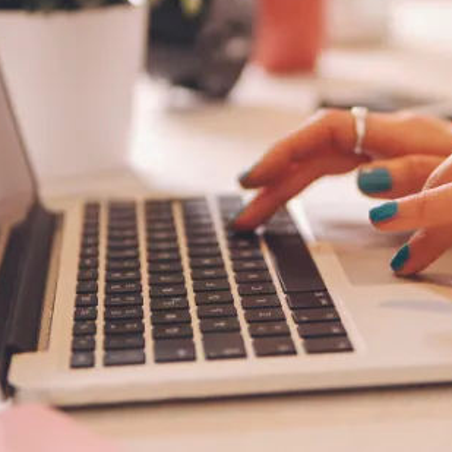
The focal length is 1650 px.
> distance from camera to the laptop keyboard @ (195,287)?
It's roughly 0.694 m from the lens.
